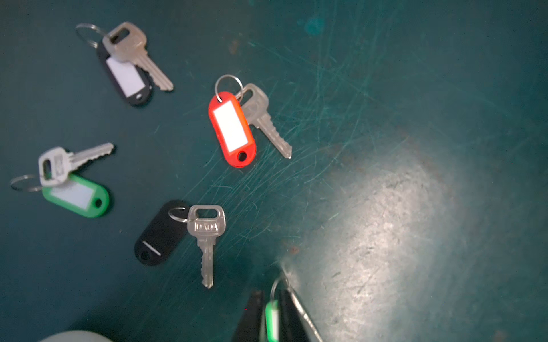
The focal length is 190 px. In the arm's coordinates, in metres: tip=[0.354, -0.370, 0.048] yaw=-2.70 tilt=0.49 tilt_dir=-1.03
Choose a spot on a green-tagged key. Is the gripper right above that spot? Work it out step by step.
Green-tagged key: pixel (78, 195)
Where the gripper would land: (273, 263)
Error right in the image ≈ -0.130 m
Error up in the image ≈ 0.043 m
Image right, in the arm's axes = (cos(yaw), sin(yaw)) = (cos(-2.70), sin(-2.70)) = (-0.904, -0.427)
Image up, in the arm's axes = (-sin(yaw), cos(yaw)) = (0.427, -0.904)
Move = error right × image right + error up × image up = -0.130 × (-0.904, -0.427) + 0.043 × (0.427, -0.904) = (0.136, 0.017) m
Goal = tip + move = (0.354, -0.370) + (0.136, 0.017) = (0.490, -0.353) m
Distance to move = √(0.136² + 0.017²) = 0.137 m
Lined up (within 0.02 m)? 0.137 ≥ 0.02, so no
